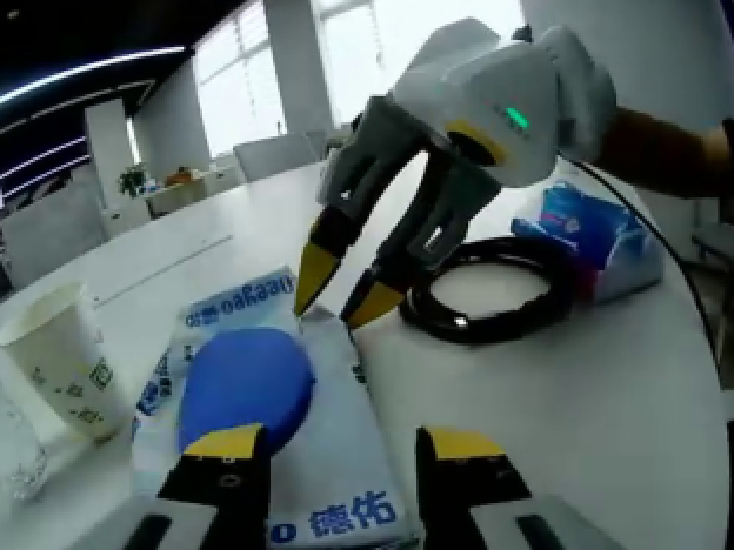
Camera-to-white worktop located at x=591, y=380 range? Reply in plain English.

Close to 5.3 in.

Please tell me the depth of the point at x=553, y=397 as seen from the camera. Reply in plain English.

Roughly 5.2 in.

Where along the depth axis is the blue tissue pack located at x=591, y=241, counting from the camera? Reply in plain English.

Close to 8.4 in.

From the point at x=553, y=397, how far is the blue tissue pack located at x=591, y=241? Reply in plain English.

About 5.7 in.

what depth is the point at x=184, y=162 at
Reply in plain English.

I'd say 179.6 in.

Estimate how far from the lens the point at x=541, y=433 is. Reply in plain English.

4.6 in from the camera.

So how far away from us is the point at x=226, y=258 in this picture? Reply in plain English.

Roughly 15.1 in from the viewpoint.

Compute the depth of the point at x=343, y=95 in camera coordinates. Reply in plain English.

Its depth is about 101.9 in.

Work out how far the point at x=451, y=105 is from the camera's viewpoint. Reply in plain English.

4.1 in.

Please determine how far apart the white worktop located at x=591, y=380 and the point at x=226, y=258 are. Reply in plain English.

Roughly 15.4 in in a straight line.

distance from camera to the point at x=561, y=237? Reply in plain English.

The point at x=561, y=237 sits about 9.5 in away.

